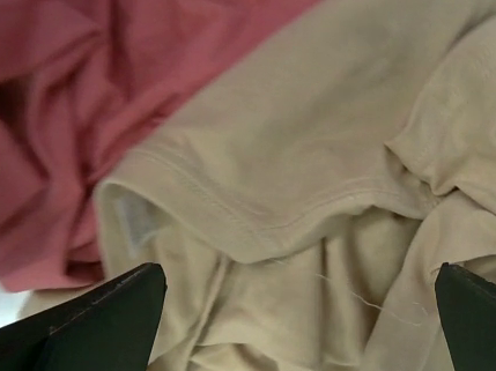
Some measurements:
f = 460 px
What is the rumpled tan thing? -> It looks like a piece of clothing or cloth with stitched hems.
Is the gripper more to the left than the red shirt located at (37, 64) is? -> no
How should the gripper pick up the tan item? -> Pinch a raised fold or edge and lift slowly so it doesn't snag on the other item.
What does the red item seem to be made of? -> It seems to be made of soft woven or knit fabric.
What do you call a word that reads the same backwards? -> A palindrome
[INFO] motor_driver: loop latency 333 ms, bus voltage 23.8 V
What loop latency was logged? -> The logged loop latency was 333 ms.
